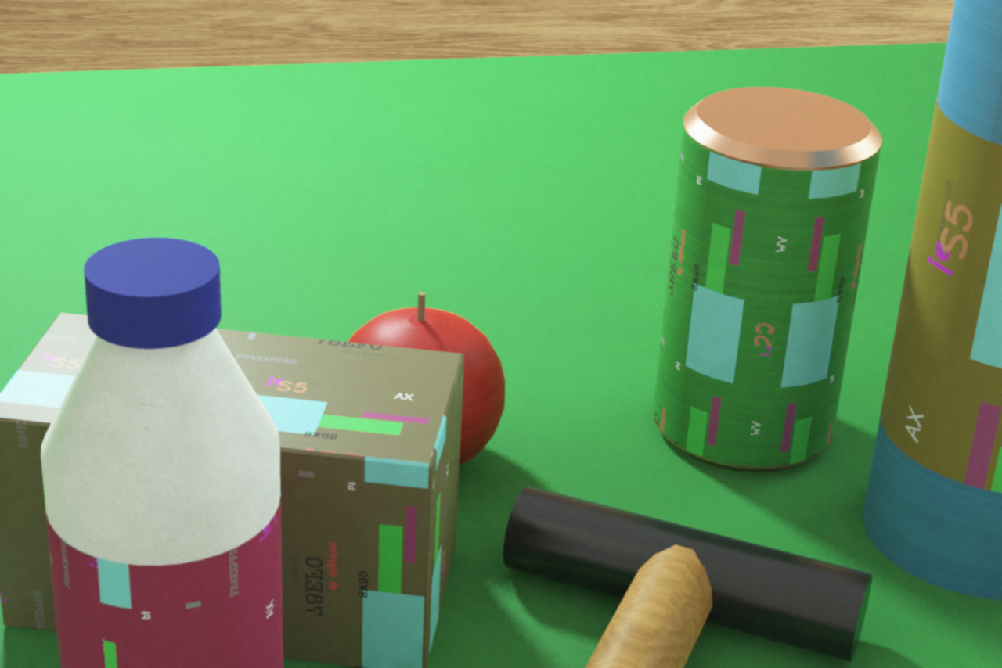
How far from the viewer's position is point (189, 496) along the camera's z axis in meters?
0.389

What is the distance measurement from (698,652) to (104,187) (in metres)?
0.401

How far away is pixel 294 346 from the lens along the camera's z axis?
20.66 inches

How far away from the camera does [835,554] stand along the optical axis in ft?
1.868

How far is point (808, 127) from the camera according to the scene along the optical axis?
1.875 ft

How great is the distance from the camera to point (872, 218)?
0.808 metres

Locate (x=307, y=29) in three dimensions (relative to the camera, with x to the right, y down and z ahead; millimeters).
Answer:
(-305, -480, 2729)

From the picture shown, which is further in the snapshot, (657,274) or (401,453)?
(657,274)

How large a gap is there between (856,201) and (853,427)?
0.357 ft

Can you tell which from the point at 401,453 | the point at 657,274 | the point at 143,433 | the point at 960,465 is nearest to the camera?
the point at 143,433

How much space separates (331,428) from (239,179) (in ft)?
1.149

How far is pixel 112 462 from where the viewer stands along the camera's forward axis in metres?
0.387

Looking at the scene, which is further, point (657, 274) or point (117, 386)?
point (657, 274)

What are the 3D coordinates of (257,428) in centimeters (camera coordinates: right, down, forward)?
(-5.7, 2.2, 40.4)

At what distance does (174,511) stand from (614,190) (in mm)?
465

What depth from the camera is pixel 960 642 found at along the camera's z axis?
532 mm

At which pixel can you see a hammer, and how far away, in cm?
(682, 581), 51.1 cm

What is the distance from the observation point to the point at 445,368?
1.696 feet
